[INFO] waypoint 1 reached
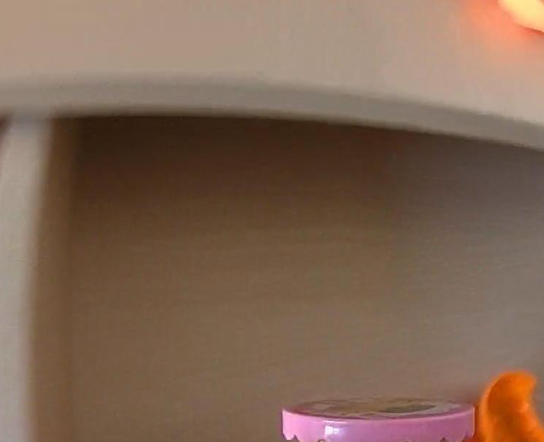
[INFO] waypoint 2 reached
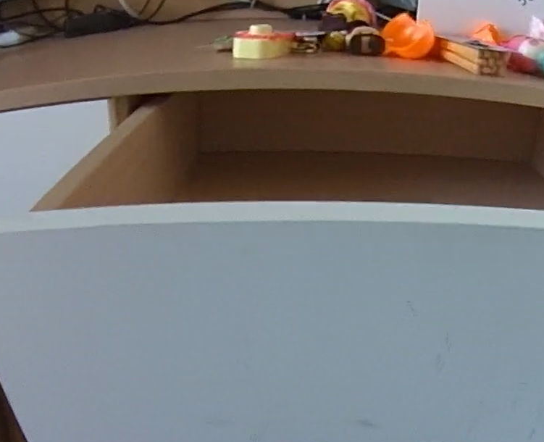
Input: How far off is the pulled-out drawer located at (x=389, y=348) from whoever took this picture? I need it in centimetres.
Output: 22.3
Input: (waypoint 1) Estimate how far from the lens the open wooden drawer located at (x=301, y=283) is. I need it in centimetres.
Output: 30.5
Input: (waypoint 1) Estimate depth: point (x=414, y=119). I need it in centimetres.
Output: 22.6
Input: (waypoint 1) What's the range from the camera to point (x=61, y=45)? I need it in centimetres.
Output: 20.2
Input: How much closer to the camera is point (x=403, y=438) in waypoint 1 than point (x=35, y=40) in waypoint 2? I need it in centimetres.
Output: 77.3
